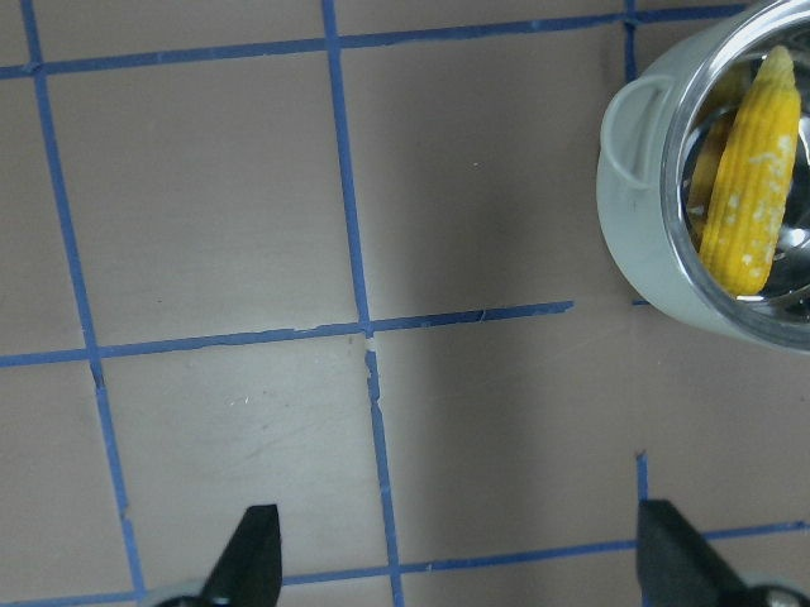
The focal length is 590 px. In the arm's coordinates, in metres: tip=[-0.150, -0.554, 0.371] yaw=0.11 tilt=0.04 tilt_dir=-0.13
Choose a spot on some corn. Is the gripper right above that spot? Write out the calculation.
Corn: pixel (754, 171)
Spot straight below the gripper: (408, 318)
Offset right in the picture ≈ 0.250 m
Offset up in the picture ≈ 0.117 m
Picture right, in the arm's axes = (cos(yaw), sin(yaw)) = (cos(0.11), sin(0.11)) = (0.994, 0.110)
Picture up, in the arm's axes = (-sin(yaw), cos(yaw)) = (-0.110, 0.994)
Move = offset right · picture right + offset up · picture up = 0.250 · (0.994, 0.110) + 0.117 · (-0.110, 0.994) = (0.236, 0.144) m
Goal = tip + move = (-0.150, -0.554) + (0.236, 0.144) = (0.086, -0.410) m
Distance to move = √(0.236² + 0.144²) = 0.276 m
Lined up (within 0.02 m)? 0.276 ≥ 0.02, so no
